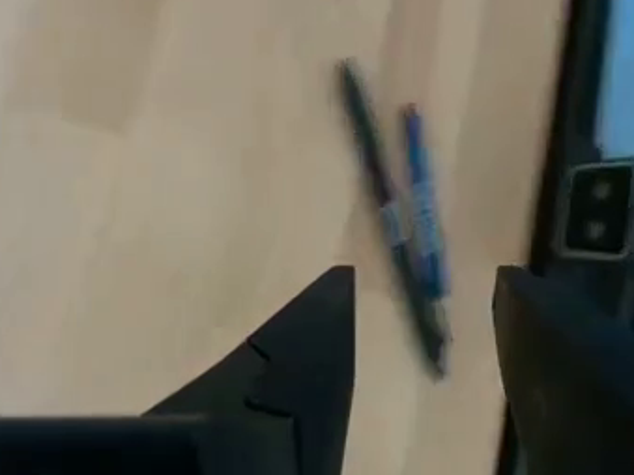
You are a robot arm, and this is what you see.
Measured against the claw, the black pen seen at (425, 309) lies right.
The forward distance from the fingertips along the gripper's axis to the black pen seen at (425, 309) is 0.135m.
